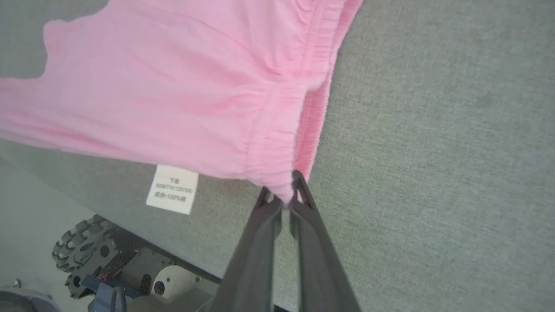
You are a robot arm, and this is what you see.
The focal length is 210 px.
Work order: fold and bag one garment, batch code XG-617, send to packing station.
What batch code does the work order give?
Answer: XG-617
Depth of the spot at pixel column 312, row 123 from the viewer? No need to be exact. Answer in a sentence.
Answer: The z-distance from the camera to the spot at pixel column 312, row 123 is 15 cm.
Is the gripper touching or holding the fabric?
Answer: Yes, at its edge
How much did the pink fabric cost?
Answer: The photo can't show what the fabric cost.
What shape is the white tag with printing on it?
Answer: Rectangular
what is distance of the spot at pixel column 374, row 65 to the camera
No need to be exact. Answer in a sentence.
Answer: The spot at pixel column 374, row 65 sits 15 cm from the camera.
